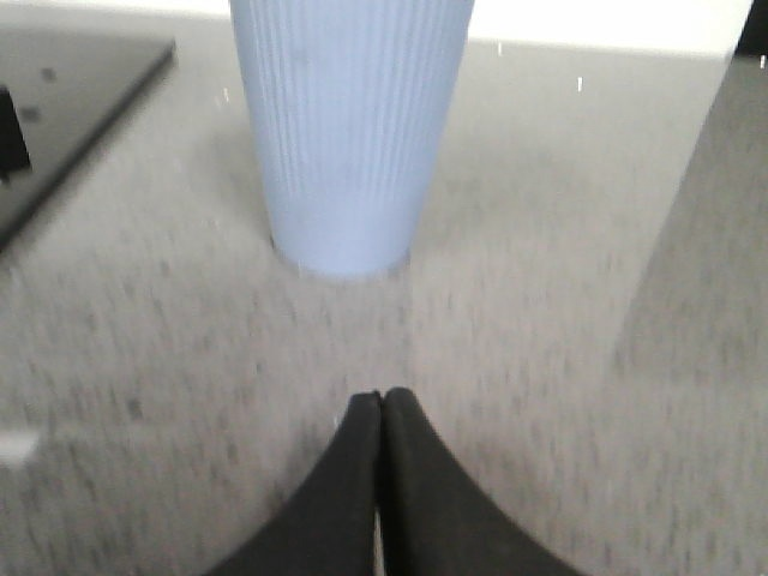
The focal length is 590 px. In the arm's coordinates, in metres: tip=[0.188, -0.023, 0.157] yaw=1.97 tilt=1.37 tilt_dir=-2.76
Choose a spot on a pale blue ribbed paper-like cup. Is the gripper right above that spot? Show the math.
Pale blue ribbed paper-like cup: at (349, 126)
Going straight down, the gripper lands at: (385, 550)
Gap right in the picture ≈ -0.012 m
Gap up in the picture ≈ 0.092 m
Picture right, in the arm's axes = (cos(yaw), sin(yaw)) = (cos(1.97), sin(1.97)) = (-0.389, 0.921)
Picture up, in the arm's axes = (-sin(yaw), cos(yaw)) = (-0.921, -0.389)
Move = gap right × picture right + gap up × picture up = -0.012 × (-0.389, 0.921) + 0.092 × (-0.921, -0.389) = (-0.080, -0.047) m
New position = tip + move = (0.188, -0.023) + (-0.080, -0.047) = (0.108, -0.070) m
Distance to move = √((-0.080)² + (-0.047)²) = 0.093 m
Lined up (within 0.02 m)? 0.093 ≥ 0.02, so no
